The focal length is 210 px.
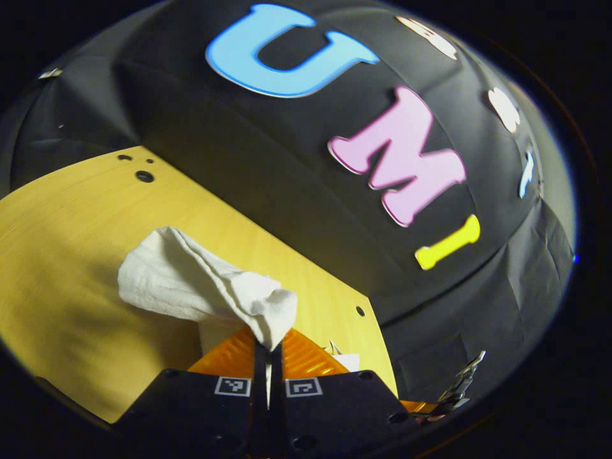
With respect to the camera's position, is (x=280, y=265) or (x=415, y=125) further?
(x=280, y=265)

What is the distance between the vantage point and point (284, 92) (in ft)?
1.111

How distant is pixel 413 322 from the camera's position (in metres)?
0.846

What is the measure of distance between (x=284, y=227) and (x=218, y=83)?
0.504 meters

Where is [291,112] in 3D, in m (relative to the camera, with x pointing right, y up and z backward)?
(-0.019, 0.287, -0.375)

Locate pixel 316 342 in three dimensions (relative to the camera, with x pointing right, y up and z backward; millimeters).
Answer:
(38, -310, -432)

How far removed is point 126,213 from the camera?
286 millimetres

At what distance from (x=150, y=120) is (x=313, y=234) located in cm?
63.4

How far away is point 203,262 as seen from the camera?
4.60 inches

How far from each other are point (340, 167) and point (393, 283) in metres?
0.589

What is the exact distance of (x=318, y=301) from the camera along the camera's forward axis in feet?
1.922

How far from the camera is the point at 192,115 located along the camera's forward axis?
1.235 ft

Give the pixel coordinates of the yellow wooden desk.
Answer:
[53, 268]

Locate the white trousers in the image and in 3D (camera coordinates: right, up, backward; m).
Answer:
(194, 287), at (-0.073, -0.045, -0.117)

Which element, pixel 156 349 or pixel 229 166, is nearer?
pixel 156 349

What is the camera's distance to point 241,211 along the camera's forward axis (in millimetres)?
616

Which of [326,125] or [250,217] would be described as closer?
[326,125]

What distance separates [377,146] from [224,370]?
487 mm

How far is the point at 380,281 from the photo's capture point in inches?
30.34
